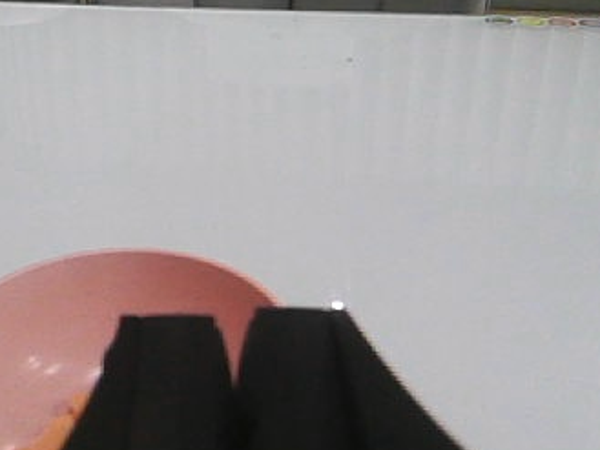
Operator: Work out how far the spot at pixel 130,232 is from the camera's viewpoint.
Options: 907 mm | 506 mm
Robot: 506 mm
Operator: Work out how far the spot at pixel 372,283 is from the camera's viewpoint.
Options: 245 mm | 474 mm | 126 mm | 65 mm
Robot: 474 mm
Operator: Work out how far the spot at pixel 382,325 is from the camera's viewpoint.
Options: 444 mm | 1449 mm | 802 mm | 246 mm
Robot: 444 mm
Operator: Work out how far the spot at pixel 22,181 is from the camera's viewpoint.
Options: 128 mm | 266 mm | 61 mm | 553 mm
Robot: 553 mm
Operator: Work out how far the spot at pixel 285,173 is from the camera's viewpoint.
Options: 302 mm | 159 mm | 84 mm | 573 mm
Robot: 573 mm
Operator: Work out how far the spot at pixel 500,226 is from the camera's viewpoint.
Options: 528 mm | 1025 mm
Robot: 528 mm
